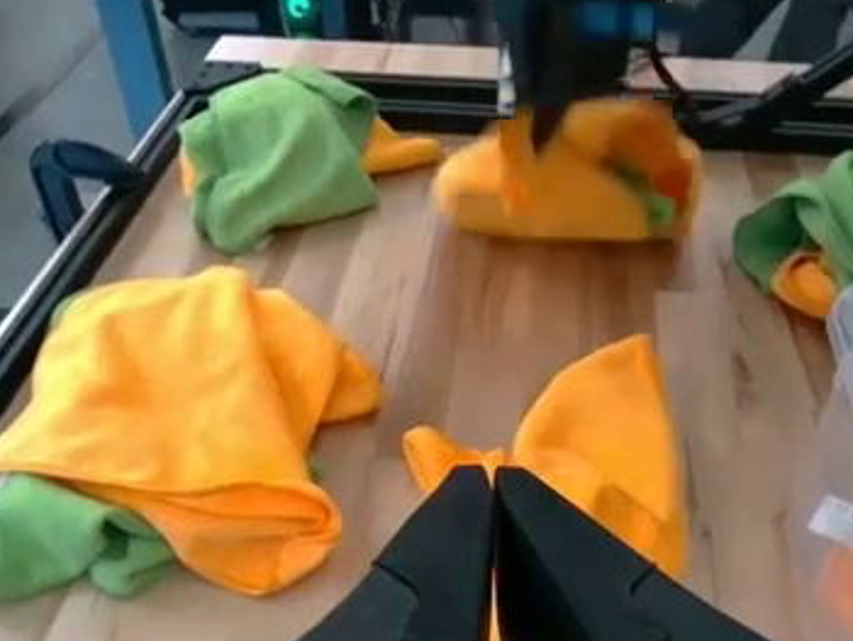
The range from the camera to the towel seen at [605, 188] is 22 inches.
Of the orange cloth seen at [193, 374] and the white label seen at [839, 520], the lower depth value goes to the white label.
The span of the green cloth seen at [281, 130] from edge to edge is 6 inches.
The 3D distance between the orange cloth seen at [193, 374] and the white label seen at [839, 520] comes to 14 inches.
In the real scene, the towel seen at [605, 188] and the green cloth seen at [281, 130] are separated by 10 inches, point to point.
